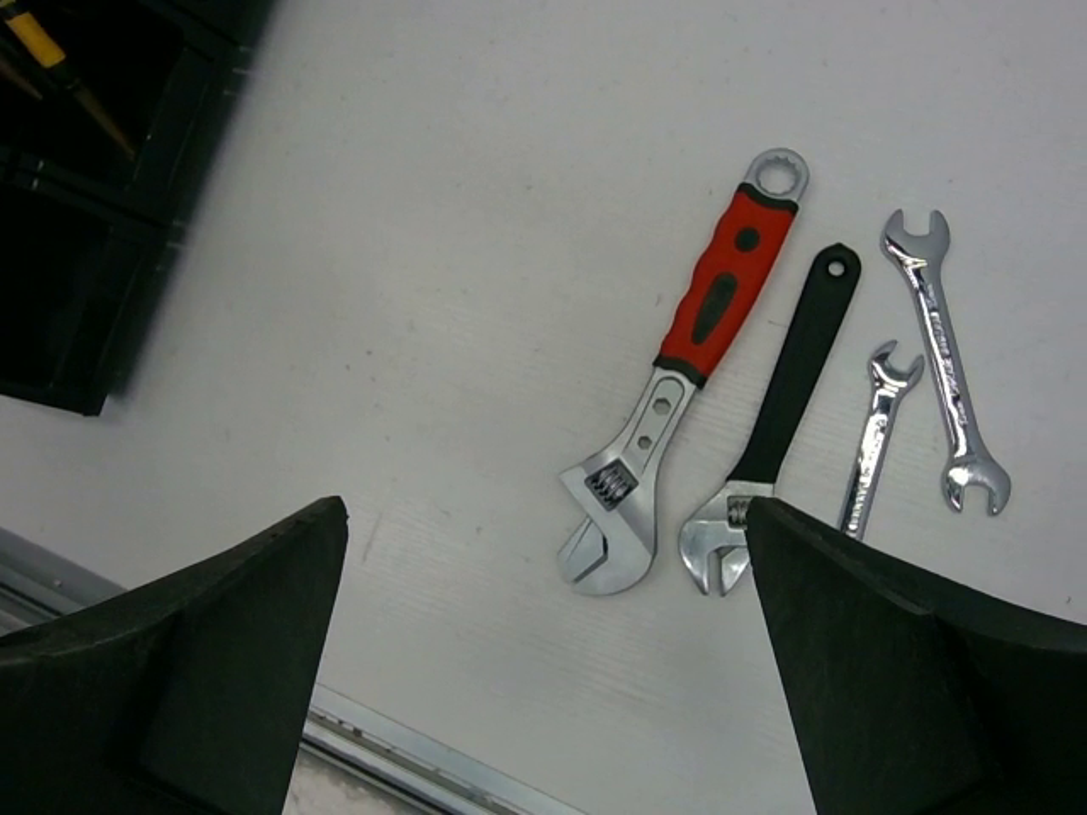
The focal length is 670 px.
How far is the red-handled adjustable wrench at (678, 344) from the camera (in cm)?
34.9
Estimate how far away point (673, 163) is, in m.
0.367
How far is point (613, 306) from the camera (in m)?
0.364
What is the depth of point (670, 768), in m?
0.332
